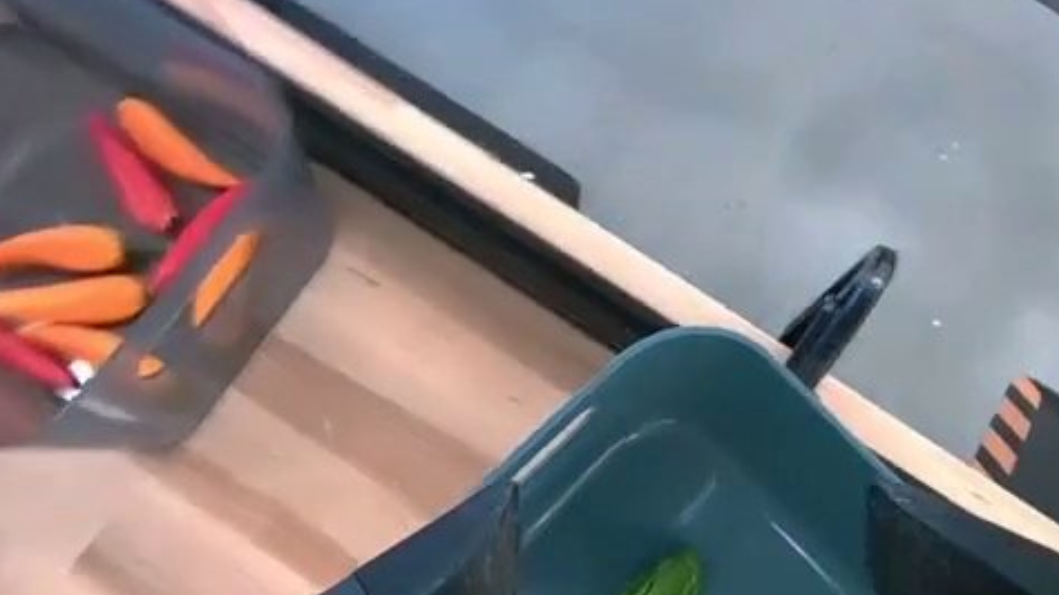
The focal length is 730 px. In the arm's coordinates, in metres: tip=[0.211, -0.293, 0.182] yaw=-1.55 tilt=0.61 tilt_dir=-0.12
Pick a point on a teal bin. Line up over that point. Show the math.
Teal bin: pixel (680, 468)
Spot straight below the gripper: (620, 544)
Offset right in the image ≈ 0.024 m
Offset up in the image ≈ 0.031 m
Image right, in the arm's axes = (cos(yaw), sin(yaw)) = (cos(-1.55), sin(-1.55)) = (0.021, -1.000)
Image up, in the arm's axes = (-sin(yaw), cos(yaw)) = (1.000, 0.021)
Move = offset right · image right + offset up · image up = 0.024 · (0.021, -1.000) + 0.031 · (1.000, 0.021) = (0.032, -0.023) m
Target = tip + move = (0.211, -0.293) + (0.032, -0.023) = (0.243, -0.316) m
Distance to move = √(0.032² + (-0.023)²) = 0.039 m
Lined up to begin with (within 0.02 m)? 0.039 ≥ 0.02, so no
